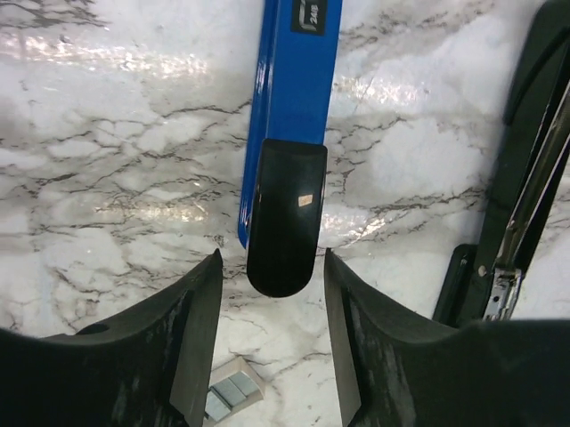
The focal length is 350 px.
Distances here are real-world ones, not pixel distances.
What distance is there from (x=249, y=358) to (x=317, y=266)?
0.079 meters

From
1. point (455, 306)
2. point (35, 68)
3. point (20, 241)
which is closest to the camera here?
point (35, 68)

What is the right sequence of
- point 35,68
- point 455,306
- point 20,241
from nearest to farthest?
1. point 35,68
2. point 20,241
3. point 455,306

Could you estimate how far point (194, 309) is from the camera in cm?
10.0

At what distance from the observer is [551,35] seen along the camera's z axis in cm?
15.8

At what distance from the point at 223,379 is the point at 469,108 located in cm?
22.1

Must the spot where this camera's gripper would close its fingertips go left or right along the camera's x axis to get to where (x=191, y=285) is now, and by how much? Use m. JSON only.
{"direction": "left", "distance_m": 0.023}

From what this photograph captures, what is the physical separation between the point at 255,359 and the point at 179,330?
15.6 cm

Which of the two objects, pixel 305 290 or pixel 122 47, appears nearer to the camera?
pixel 122 47

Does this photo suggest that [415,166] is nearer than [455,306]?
Yes

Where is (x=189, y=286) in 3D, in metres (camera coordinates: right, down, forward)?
(-0.030, 0.021, 0.105)

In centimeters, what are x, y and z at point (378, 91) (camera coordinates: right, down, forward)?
(4.7, -6.3, 17.7)

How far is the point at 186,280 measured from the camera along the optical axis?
0.111m

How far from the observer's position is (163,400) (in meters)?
0.076

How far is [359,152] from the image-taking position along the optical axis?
7.38 inches

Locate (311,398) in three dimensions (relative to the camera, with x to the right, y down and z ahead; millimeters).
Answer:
(17, 129, 245)

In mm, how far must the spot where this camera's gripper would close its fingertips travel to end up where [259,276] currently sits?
12

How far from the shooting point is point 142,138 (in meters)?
0.174

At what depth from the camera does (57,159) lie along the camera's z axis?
0.571ft

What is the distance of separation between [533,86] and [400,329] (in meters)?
0.163

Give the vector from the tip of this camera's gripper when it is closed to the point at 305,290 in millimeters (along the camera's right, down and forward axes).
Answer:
(17, 26, 65)

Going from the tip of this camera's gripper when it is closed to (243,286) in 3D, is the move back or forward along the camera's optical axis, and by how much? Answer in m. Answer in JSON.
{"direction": "forward", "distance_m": 0.060}

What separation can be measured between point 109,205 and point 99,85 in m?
0.060

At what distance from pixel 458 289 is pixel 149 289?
0.610ft

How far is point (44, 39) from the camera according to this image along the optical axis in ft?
0.511

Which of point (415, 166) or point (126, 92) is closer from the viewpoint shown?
point (126, 92)

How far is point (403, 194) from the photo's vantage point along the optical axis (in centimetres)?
19.8
